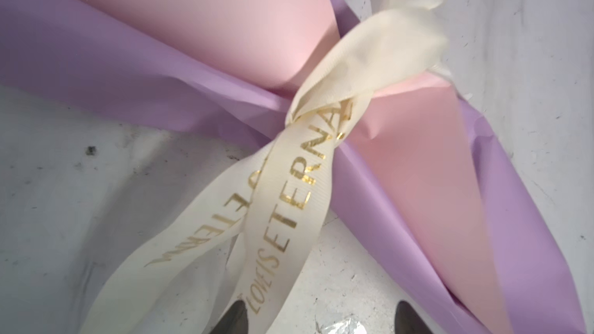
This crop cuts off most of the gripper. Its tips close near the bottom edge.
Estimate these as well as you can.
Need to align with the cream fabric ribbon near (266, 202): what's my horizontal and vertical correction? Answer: Correction is 19 millimetres left and 37 millimetres up.
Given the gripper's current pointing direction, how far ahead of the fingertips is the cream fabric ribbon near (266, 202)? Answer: Close to 15 millimetres.
